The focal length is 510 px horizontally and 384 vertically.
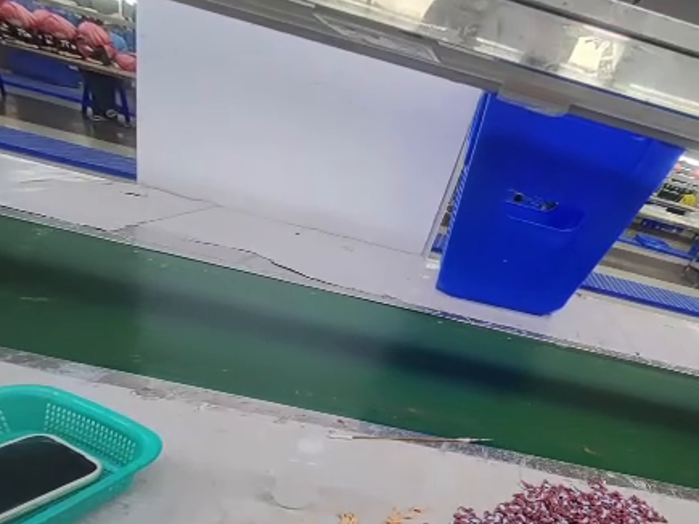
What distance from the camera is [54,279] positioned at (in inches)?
33.17

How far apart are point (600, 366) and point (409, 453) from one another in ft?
1.593

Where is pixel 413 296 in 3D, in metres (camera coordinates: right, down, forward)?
(0.122, 0.082, 0.957)

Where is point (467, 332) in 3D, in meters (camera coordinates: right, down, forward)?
(0.195, 0.151, 0.823)

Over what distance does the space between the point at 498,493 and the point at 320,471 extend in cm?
17.4

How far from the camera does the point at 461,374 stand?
2.194 ft

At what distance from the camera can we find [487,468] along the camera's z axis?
0.464 m

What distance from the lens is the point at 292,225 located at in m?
1.315

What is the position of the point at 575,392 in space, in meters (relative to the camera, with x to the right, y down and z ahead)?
(0.333, 0.249, 0.682)

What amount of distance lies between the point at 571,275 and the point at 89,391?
807 mm

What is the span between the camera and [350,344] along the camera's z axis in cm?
71.5

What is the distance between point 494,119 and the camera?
2.733 ft

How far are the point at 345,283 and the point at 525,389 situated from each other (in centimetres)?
43.0

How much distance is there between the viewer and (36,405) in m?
0.453

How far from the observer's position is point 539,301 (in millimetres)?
988

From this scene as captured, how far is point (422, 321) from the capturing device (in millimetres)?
843
